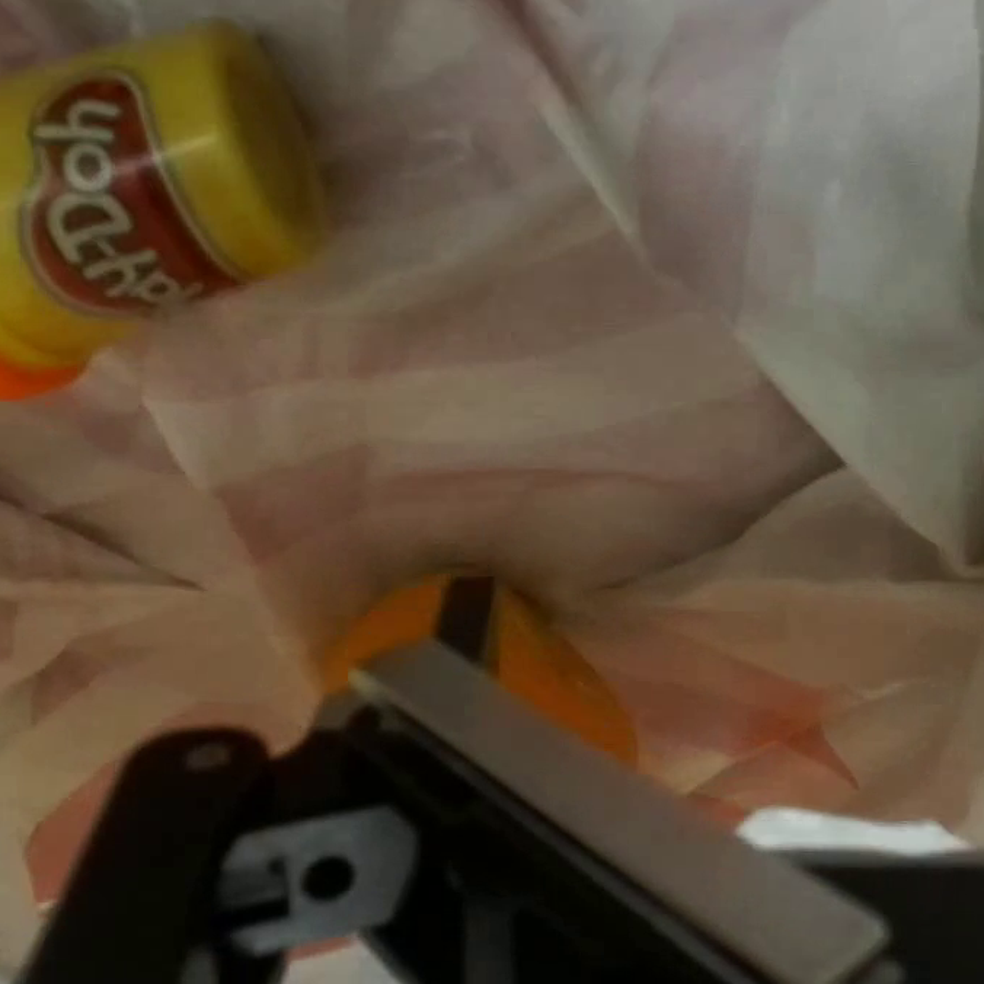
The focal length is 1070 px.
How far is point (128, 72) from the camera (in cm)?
15.1
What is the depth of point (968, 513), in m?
0.212
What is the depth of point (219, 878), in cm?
9.1
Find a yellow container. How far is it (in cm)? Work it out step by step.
Position in the image: (70, 207)
Edge pixels: (48, 64), (98, 351)
Size in pixels = sqrt((98 - 48)^2 + (351 - 64)^2) = 291 px
Real size: about 4.3 cm
Distance from the camera = focal length * real size / size in pixels = 1070 * 4.3 / 291 = 15.8 cm
